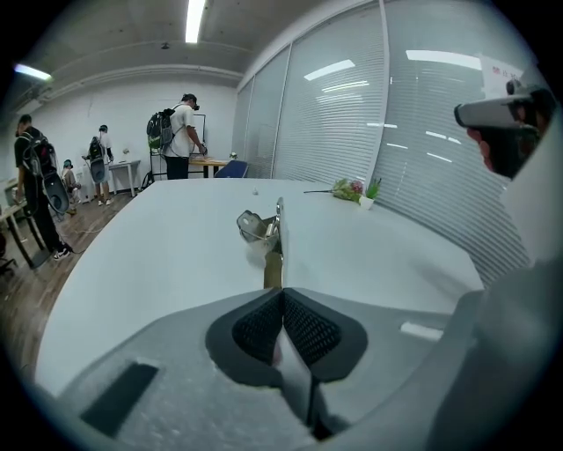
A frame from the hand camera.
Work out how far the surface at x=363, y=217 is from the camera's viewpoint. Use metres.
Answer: 0.396
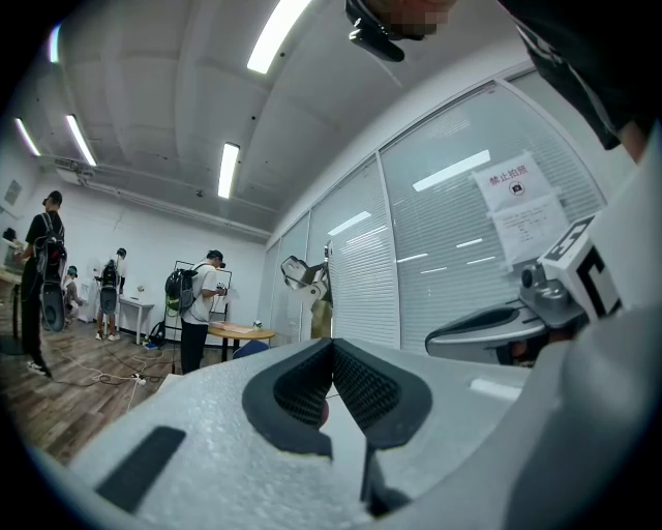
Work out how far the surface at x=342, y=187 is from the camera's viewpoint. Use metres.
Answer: 1.540
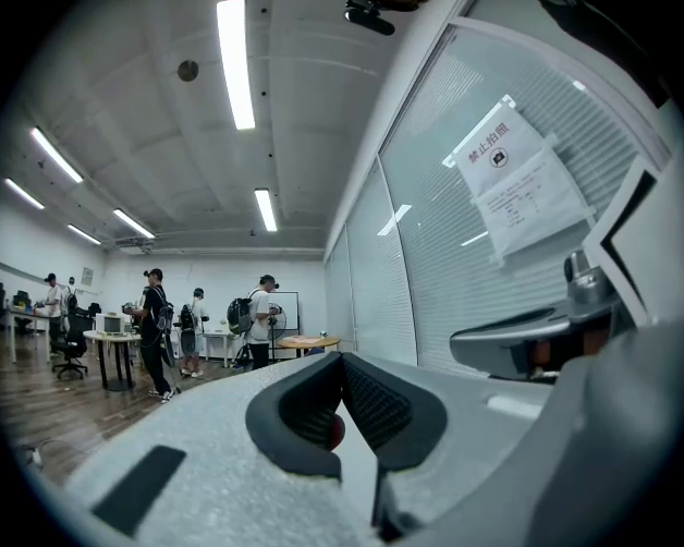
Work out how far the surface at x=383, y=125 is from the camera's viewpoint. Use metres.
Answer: 1.120
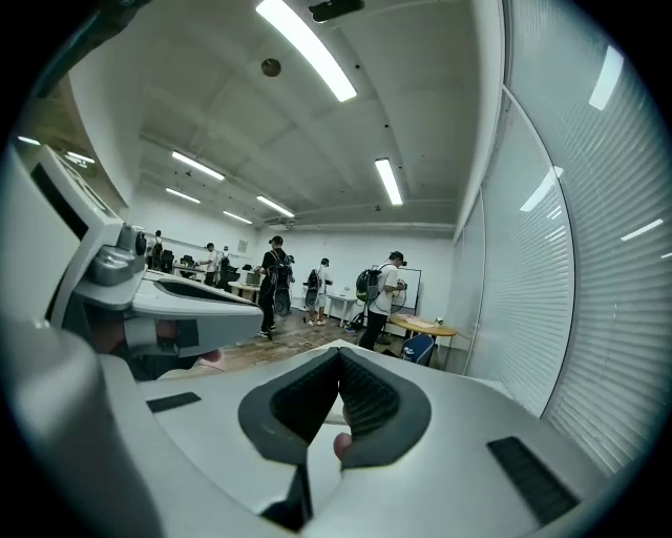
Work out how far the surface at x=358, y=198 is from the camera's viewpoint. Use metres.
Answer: 4.475
